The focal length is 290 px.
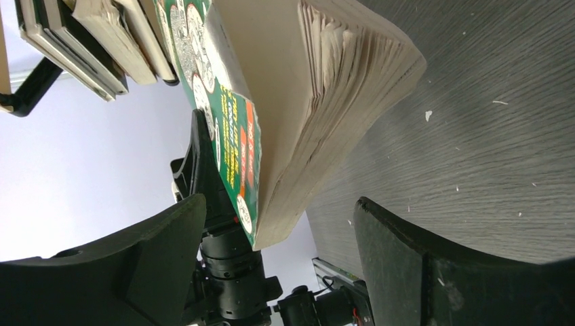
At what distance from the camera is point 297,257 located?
84.3 cm

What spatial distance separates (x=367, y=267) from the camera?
12.6cm

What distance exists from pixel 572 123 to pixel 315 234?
25.38 inches

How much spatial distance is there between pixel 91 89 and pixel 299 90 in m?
0.343

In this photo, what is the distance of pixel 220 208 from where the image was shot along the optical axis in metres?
0.223

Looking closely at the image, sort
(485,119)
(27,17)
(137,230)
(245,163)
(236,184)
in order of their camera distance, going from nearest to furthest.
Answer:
(137,230)
(245,163)
(236,184)
(485,119)
(27,17)

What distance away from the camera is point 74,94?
838 mm

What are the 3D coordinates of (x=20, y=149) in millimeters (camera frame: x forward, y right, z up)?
(803, -732, 46)

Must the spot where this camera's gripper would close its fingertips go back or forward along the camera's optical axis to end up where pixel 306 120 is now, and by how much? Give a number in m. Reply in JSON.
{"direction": "back", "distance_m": 0.045}

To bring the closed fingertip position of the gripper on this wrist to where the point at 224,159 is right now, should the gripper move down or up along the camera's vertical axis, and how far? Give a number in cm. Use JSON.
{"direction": "up", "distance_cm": 2.2}

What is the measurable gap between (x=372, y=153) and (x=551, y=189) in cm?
19.5

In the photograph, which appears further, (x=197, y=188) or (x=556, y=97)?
(x=197, y=188)

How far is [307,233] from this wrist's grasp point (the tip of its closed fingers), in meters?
0.730

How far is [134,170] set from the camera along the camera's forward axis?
0.829 meters

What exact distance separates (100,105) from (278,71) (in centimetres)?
92.3

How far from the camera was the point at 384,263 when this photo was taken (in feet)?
0.346

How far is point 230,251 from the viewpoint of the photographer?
0.851 ft

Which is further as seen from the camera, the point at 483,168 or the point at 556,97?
the point at 483,168

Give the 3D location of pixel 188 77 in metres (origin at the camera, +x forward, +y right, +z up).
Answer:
(0.211, -0.069, 0.064)

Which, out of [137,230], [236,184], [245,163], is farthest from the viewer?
[236,184]

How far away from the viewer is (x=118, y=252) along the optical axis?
0.075 meters

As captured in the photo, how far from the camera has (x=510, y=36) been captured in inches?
6.27

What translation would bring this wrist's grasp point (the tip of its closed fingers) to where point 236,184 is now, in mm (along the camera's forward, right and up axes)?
(13, -23, 8)

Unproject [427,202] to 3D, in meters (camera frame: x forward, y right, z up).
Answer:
(0.268, 0.132, -0.033)

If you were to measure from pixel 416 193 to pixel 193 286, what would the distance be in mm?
231

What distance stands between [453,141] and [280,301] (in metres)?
0.418
